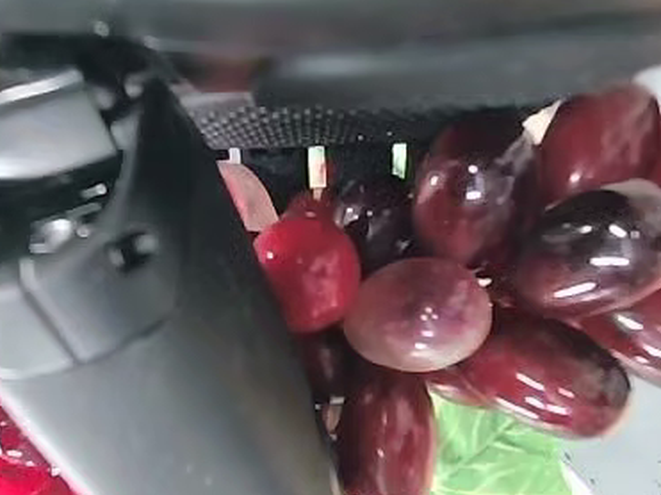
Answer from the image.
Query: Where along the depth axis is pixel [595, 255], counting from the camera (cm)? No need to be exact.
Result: Around 9 cm
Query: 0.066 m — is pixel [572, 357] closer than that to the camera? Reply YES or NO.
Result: NO
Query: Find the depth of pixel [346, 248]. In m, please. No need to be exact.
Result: Around 0.10 m
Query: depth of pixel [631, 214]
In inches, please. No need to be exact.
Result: Around 4 in
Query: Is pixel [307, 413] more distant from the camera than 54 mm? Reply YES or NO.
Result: YES
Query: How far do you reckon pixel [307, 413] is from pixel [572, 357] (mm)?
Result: Around 51 mm
